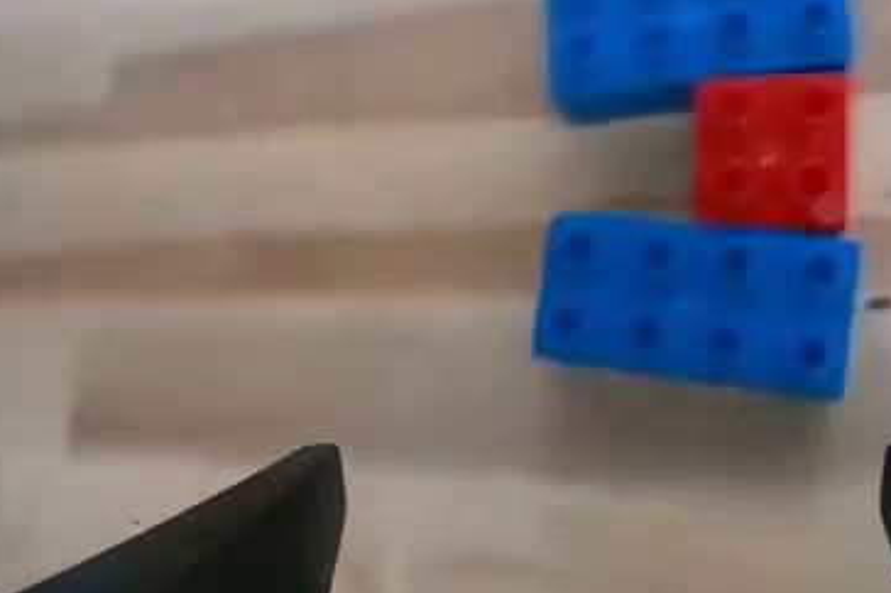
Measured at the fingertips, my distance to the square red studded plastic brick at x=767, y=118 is 95 mm.
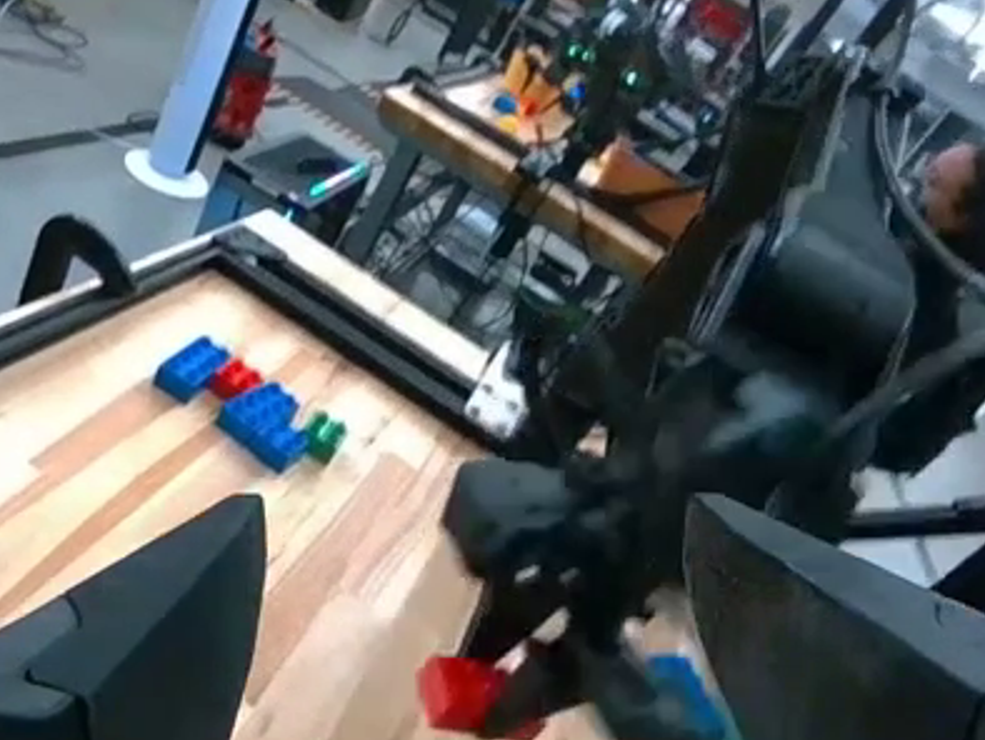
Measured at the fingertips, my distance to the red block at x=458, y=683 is 309 mm.
